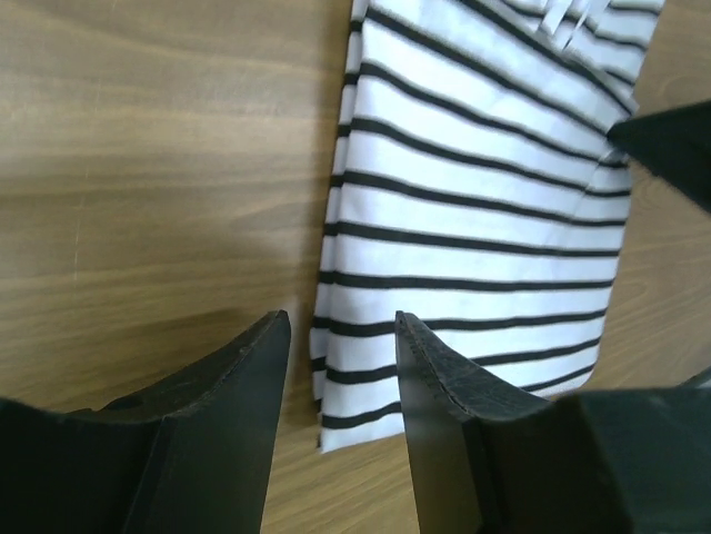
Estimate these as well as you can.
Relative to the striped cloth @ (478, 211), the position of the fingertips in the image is lower.
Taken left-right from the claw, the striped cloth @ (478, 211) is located 61 mm to the right.
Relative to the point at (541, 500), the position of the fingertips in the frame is higher.
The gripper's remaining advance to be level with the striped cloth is 66 mm.
